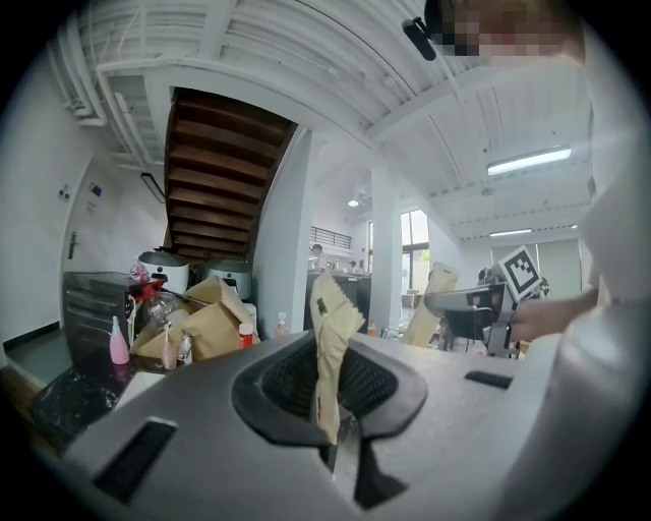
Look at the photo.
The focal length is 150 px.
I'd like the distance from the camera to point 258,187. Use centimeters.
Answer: 181.0 cm
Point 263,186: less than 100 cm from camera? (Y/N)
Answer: N
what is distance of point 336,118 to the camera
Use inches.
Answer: 45.1 in
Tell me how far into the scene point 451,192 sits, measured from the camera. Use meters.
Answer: 2.310 m
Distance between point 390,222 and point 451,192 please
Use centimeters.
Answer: 212.1 cm
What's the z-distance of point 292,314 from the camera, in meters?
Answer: 1.034 m
